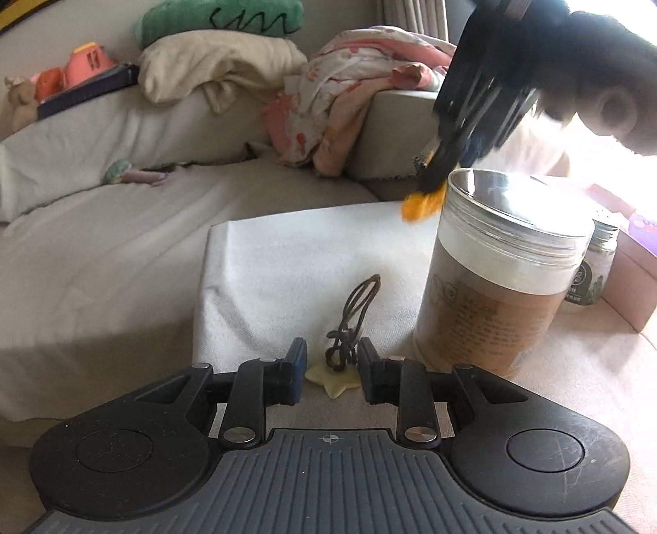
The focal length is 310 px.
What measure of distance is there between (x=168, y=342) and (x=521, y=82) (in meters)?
0.396

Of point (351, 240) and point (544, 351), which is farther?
point (351, 240)

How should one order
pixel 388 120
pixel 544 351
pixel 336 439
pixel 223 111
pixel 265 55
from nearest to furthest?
pixel 336 439, pixel 544 351, pixel 388 120, pixel 265 55, pixel 223 111

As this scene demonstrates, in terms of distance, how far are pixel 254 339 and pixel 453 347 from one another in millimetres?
114

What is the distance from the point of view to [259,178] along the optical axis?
61.7 centimetres

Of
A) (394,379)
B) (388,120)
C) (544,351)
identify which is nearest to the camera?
(394,379)

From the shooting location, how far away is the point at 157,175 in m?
0.618

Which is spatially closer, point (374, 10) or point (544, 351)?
point (544, 351)

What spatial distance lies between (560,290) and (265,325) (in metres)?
0.165

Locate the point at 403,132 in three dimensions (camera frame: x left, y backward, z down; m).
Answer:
(-0.112, -0.426, -0.212)

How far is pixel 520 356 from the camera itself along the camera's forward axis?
4.95 inches

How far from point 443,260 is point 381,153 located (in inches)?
16.71

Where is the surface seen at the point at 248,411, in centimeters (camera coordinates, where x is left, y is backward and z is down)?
(2.1, -7.0, 3.5)

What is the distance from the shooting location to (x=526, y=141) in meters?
0.346

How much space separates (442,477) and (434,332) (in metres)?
0.103

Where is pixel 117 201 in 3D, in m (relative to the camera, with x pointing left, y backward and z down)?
(0.460, -0.538, -0.150)

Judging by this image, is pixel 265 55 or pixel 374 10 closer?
pixel 265 55

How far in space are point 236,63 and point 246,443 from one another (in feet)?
2.696

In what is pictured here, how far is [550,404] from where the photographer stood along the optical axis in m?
0.061

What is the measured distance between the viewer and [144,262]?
0.367 m

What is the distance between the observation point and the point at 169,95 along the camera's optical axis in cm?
61.5

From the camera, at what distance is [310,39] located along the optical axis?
813mm

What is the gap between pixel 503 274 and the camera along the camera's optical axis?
0.344 ft
